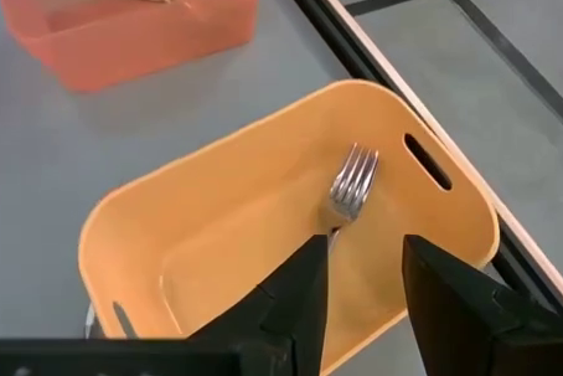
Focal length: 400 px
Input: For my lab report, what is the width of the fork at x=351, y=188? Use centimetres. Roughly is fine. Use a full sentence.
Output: Edge to edge, the fork at x=351, y=188 spans 3 cm.
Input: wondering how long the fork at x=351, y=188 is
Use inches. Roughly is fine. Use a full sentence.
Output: Based on the photo, the length of the fork at x=351, y=188 is estimated at 3 in.
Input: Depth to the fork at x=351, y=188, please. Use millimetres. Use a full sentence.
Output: The fork at x=351, y=188 has a depth from the camera of 297 mm.
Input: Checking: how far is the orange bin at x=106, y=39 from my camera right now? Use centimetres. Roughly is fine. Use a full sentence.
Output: Looking through the camera, the orange bin at x=106, y=39 is about 30 cm away.
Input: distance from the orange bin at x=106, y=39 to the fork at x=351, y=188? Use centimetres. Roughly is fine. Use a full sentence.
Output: Taking depth into account, the orange bin at x=106, y=39 and the fork at x=351, y=188 are 22 cm apart.
